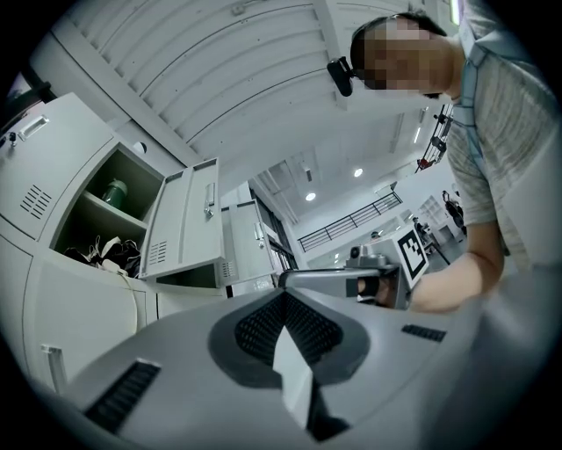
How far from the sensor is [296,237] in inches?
252.12

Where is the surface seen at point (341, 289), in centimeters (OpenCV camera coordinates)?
(6.0, 6.5, 12.0)

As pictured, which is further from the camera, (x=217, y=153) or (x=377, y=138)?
(x=377, y=138)

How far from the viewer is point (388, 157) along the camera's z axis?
189.91 inches

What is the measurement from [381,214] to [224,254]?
22.998ft

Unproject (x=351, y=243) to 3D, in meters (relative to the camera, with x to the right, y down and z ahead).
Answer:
(3.235, 0.845, 5.664)

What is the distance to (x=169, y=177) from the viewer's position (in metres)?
0.430

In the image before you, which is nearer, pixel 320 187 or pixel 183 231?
pixel 183 231

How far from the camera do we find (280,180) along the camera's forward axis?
4.643 metres

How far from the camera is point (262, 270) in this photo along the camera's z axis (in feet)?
1.683

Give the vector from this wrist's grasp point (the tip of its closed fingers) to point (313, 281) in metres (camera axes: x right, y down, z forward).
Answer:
(0.025, 0.004, 0.017)

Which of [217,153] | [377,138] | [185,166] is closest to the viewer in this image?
[185,166]

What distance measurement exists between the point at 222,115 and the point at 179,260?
1.456 m

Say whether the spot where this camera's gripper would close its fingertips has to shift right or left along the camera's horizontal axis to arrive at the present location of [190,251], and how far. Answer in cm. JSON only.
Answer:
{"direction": "left", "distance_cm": 22.1}

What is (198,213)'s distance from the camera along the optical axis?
0.330m

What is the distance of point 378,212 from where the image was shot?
5442mm

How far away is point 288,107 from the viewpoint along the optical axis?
3.738 feet

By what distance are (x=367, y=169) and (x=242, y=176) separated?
611.2 centimetres

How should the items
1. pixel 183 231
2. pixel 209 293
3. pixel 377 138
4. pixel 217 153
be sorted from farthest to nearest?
pixel 377 138, pixel 217 153, pixel 209 293, pixel 183 231

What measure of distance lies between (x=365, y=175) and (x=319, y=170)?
8.960 ft

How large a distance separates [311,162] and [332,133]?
3.278m

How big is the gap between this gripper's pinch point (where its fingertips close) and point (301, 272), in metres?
0.028

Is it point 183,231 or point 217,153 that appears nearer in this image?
point 183,231

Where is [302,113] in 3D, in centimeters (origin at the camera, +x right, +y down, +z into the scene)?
(23.5, -124.4, 120.9)

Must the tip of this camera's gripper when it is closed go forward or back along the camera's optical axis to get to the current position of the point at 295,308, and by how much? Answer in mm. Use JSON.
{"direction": "back", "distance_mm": 20}

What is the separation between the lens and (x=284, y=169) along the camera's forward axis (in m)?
4.321

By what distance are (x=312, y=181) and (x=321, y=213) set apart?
76.02 inches
